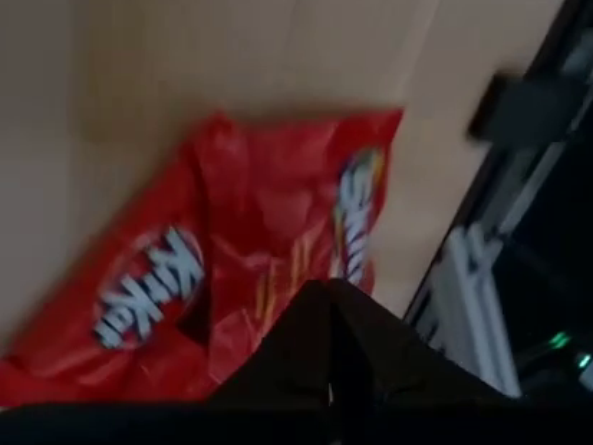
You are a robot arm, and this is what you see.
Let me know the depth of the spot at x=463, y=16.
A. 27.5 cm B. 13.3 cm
B.
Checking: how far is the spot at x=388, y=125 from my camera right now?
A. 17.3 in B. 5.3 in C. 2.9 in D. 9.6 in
B.
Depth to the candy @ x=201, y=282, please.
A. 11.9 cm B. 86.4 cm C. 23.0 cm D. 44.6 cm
A.
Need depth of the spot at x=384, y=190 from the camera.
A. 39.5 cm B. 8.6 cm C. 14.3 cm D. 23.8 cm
C.
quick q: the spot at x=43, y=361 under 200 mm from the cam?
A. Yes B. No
A.
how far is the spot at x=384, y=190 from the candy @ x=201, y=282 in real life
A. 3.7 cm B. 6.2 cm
B.
